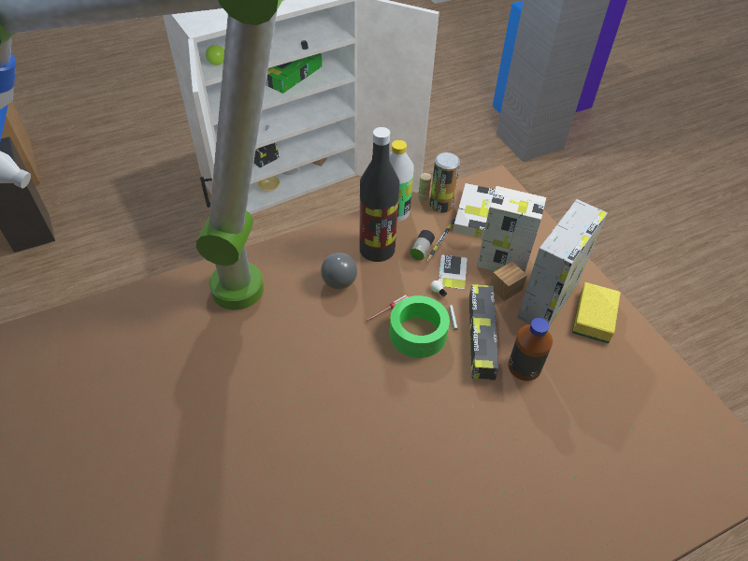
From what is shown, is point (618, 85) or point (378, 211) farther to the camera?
point (618, 85)

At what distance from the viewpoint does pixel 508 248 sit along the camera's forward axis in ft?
4.159

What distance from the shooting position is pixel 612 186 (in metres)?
2.550

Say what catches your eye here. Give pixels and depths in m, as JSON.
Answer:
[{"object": "bottle", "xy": [379, 202], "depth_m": 1.209}]

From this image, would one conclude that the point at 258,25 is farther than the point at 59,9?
No

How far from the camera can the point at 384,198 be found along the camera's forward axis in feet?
3.948

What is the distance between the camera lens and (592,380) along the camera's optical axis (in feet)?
3.821

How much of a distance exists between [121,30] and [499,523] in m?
3.139

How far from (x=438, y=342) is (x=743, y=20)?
330.8 centimetres

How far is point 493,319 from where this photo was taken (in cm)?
119.9

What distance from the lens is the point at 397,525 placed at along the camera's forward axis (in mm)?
988

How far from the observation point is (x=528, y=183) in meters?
2.550

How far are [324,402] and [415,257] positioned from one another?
38.1 centimetres

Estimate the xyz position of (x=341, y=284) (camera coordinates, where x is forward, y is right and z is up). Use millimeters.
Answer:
(1249, -63, -8)

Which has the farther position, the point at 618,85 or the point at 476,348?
the point at 618,85

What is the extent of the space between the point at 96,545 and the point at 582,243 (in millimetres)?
912

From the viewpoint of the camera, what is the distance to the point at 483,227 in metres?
1.372

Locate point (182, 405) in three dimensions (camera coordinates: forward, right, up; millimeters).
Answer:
(1114, -332, -217)
